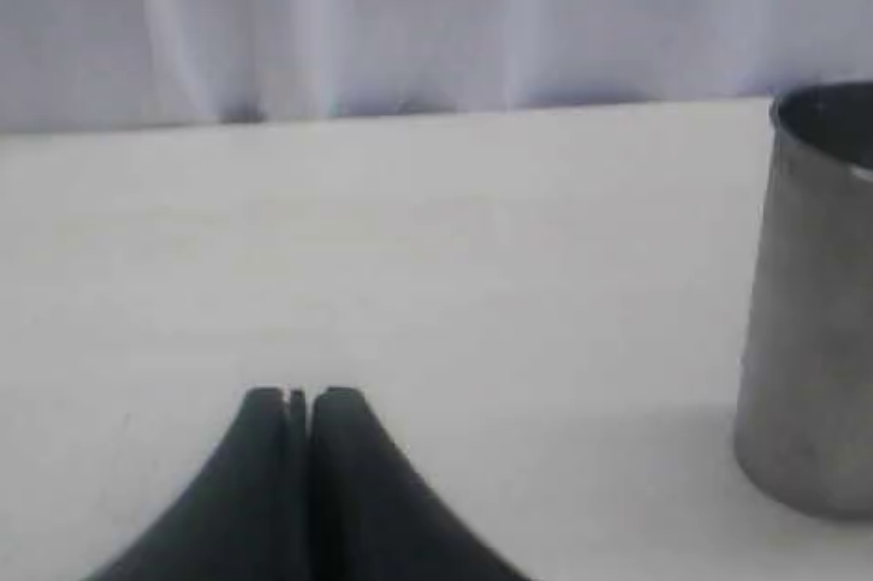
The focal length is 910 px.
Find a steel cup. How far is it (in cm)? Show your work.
Location: (832, 313)
Opposite edges: (824, 84), (824, 516)
Size in pixels = 516 - 84 = 432 px
Real size ≈ 16.0 cm
Distance from the camera = focal length * real size / size in pixels = 910 * 16.0 / 432 = 33.7 cm
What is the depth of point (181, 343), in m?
0.454
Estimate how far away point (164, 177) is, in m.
0.613
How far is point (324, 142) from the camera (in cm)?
64.6
